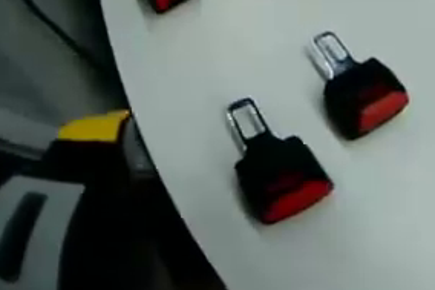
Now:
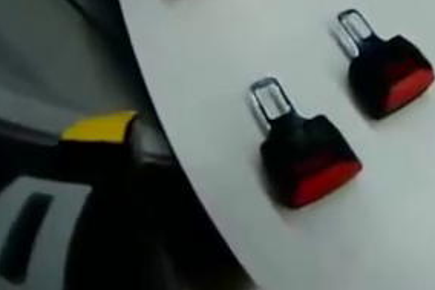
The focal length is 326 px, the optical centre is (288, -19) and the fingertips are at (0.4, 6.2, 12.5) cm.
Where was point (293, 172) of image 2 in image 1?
[267, 190]
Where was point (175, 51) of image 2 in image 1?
[157, 71]
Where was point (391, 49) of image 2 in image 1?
[365, 72]
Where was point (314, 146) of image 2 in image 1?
[288, 165]
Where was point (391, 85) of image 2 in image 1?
[364, 107]
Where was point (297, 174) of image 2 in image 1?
[271, 192]
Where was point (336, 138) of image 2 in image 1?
[308, 159]
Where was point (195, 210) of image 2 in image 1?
[175, 223]
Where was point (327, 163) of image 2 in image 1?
[299, 182]
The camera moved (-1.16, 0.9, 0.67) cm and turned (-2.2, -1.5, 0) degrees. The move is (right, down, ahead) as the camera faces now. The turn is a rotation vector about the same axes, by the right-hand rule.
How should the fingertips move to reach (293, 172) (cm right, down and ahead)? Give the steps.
In image 1: (267, 190)
Lens distortion: too large to triangulate
Depth by eye ≈ 16.2 cm
Right of the camera ≈ 0.3 cm
Down from the camera ≈ 10.8 cm
From the fingertips = (right, down, depth) - fingertips = (0.3, 10.8, 16.2) - (0.4, 6.2, 12.5) = (-0.1, 4.6, 3.7) cm
Between the fingers? no
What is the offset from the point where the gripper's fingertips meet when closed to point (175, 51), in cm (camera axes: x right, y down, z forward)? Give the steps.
In image 1: (157, 71)
Lens distortion: too large to triangulate
Depth by eye ≈ 24.3 cm
Right of the camera ≈ -9.0 cm
Down from the camera ≈ 5.5 cm
From the fingertips = (right, down, depth) - fingertips = (-9.0, 5.5, 24.3) - (0.4, 6.2, 12.5) = (-9.4, -0.7, 11.8) cm
Between the fingers? no
